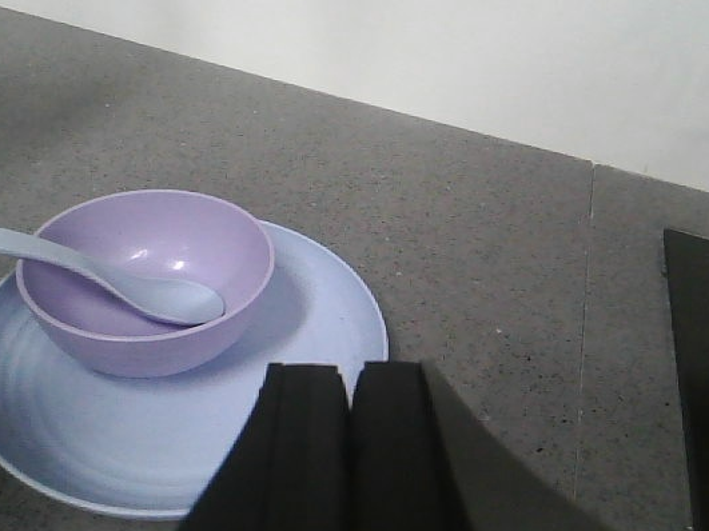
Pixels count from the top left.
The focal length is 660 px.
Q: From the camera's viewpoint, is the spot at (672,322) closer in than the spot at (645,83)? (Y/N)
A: Y
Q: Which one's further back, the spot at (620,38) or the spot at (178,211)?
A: the spot at (620,38)
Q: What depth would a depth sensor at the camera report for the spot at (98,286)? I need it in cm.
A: 38.7 cm
